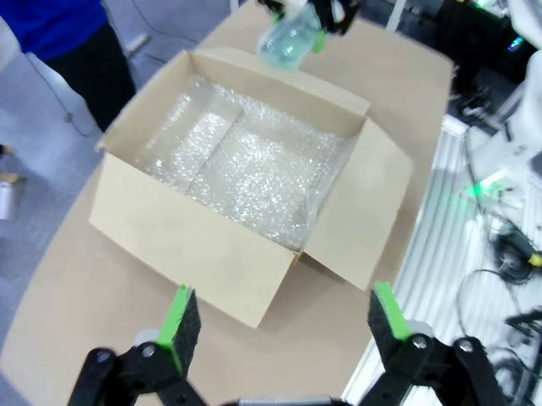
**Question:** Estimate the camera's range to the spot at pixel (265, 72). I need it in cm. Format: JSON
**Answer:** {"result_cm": 52.1}

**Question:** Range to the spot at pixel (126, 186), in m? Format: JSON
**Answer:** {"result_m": 0.444}

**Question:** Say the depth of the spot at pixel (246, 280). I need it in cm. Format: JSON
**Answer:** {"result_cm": 41.0}

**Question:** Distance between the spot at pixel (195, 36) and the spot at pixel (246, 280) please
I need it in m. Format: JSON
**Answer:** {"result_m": 2.092}

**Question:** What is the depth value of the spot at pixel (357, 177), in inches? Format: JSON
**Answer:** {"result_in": 17.3}

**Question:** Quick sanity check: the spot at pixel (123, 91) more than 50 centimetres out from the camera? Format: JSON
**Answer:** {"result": true}

